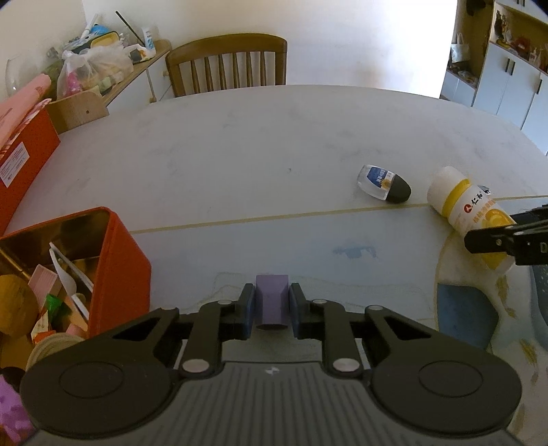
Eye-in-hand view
1. From where the camera is, is point (377,187) the more distant one compared to point (247,84)? True or false?
False.
2. From where the camera is, is point (336,206) the more distant one compared to point (445,284)? True or false?
True.
3. From where the camera is, is point (269,255) the more distant one compared to point (342,191)? True or false?
False.
4. How far away from the viewer does point (339,67) sit?
92 centimetres.
5. I'd like to know the distance between point (339,67) and point (269,255).
106 centimetres.
6. Measure the straight-line distance from point (377,187) to point (336,206).
4 centimetres.
